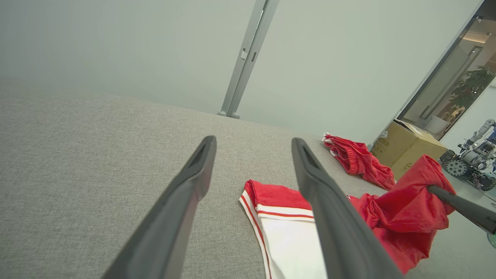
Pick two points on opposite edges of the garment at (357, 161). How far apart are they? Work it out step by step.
Physical span ≈ 6.2 cm
Endpoints: (347, 172), (368, 150)
Span in pixels = √((368 - 347)² + (172 - 150)²) = 30 px
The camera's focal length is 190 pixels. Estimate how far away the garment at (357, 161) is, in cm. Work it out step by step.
Depth = focal length × physical span / span in pixels = 190 × 6.2 / 30 = 39.3 cm
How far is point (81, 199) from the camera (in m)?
0.174
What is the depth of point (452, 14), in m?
0.721
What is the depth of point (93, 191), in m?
0.184
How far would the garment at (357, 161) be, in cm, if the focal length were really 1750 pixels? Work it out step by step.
Depth = focal length × physical span / span in pixels = 1750 × 6.2 / 30 = 361.7 cm
